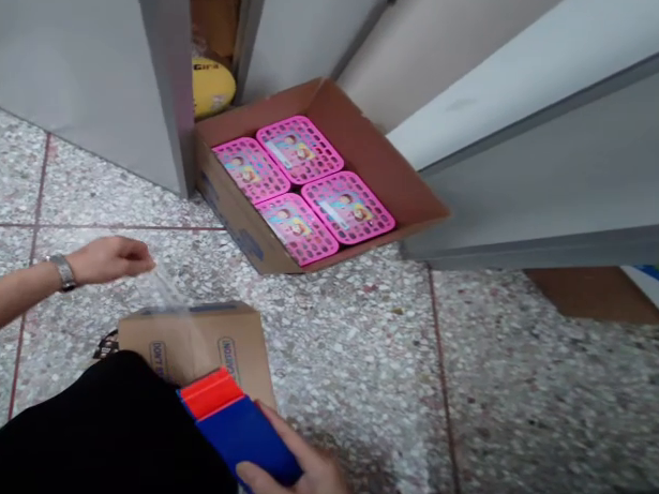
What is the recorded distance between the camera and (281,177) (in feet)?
2.562

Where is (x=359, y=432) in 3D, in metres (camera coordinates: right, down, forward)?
(0.062, 0.675, 1.081)

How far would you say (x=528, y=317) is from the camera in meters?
1.324

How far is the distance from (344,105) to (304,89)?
107 mm

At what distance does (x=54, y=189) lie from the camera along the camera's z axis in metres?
0.834

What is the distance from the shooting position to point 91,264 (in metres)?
0.274

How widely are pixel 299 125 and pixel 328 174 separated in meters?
0.169

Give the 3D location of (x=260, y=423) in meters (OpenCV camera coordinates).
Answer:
(-0.067, 0.227, 0.342)

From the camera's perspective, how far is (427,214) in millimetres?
775

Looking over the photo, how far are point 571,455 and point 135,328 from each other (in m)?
1.285

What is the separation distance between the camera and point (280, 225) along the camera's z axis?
0.760 meters

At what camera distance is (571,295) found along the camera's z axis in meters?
1.257

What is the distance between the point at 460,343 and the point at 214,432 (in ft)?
3.311

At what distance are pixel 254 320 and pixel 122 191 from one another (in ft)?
2.205

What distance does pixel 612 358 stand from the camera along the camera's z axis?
1401 mm

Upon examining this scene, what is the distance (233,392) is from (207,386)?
28 millimetres

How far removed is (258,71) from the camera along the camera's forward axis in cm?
90.3

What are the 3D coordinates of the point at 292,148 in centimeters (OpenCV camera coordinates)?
(-8.1, -30.3, 80.0)
